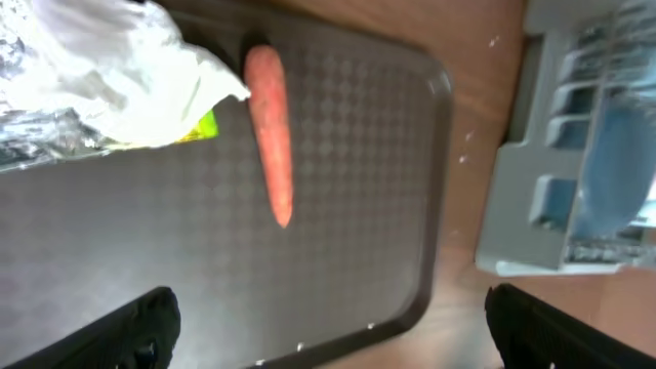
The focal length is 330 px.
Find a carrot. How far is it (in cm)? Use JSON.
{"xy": [262, 70], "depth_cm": 22.1}
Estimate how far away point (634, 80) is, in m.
0.352
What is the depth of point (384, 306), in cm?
36.2
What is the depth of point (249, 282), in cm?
27.2
